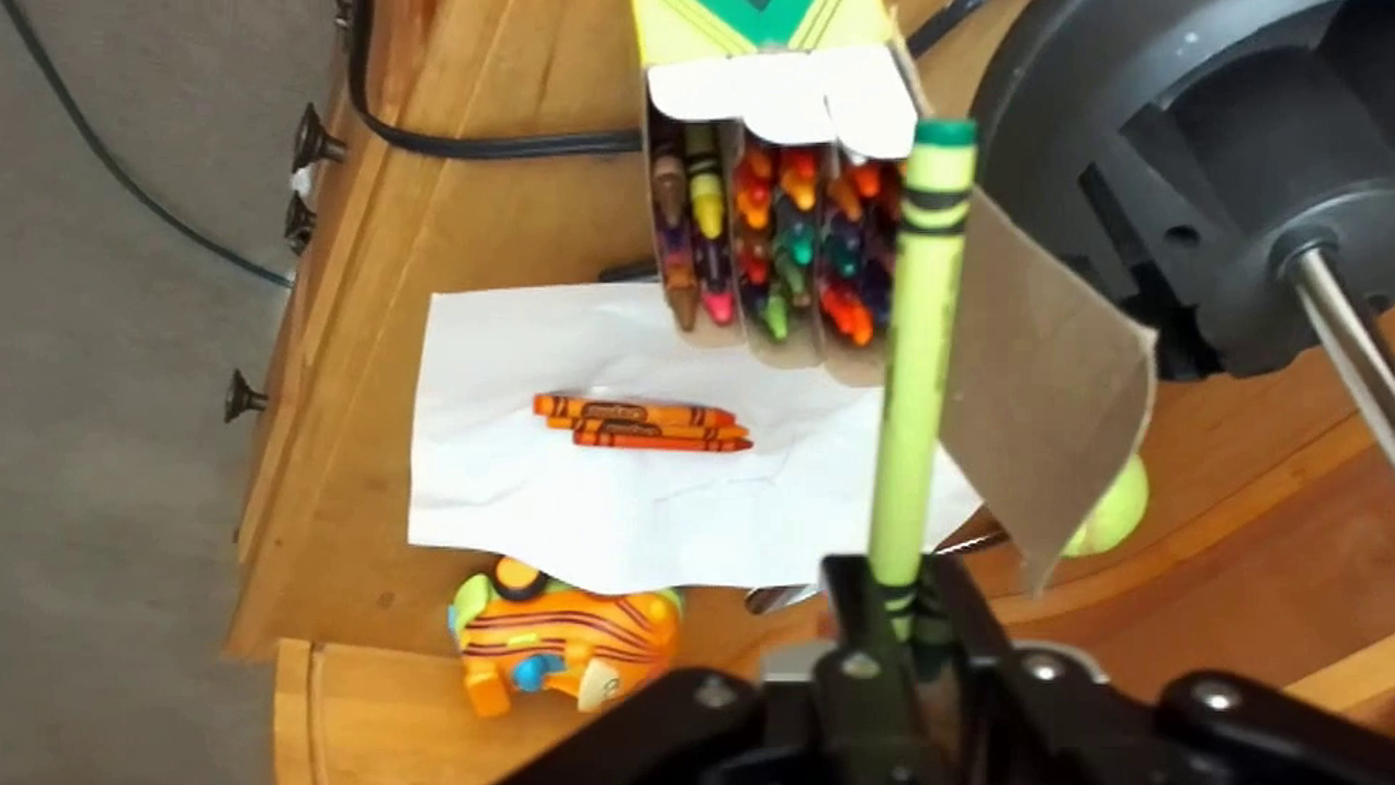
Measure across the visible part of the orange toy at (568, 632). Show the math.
Real size ≈ 11.5 cm
Edges: (456, 639), (678, 626)
Size in pixels = sqrt((678 - 456)^2 + (639 - 626)^2) = 222 px
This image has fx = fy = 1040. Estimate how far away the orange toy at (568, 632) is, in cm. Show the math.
Depth = focal length * real size / size in pixels = 1040 * 11.5 / 222 = 53.9 cm
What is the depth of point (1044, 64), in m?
0.311
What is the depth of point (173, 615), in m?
2.003
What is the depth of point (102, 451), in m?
1.585
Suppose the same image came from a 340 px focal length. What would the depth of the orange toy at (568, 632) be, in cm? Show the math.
Depth = focal length * real size / size in pixels = 340 * 11.5 / 222 = 17.6 cm
